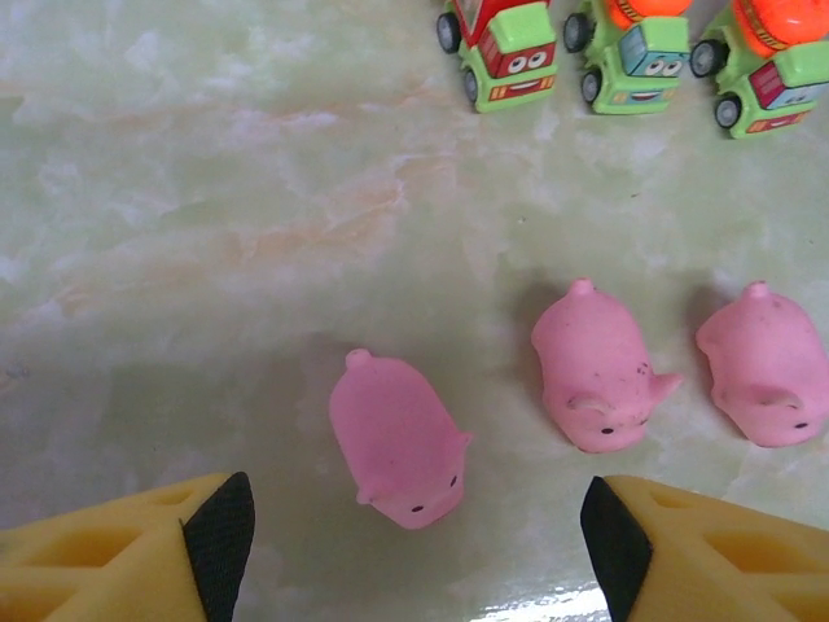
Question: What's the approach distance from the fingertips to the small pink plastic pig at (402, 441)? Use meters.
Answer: 0.028

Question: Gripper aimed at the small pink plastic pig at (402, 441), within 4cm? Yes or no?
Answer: Yes.

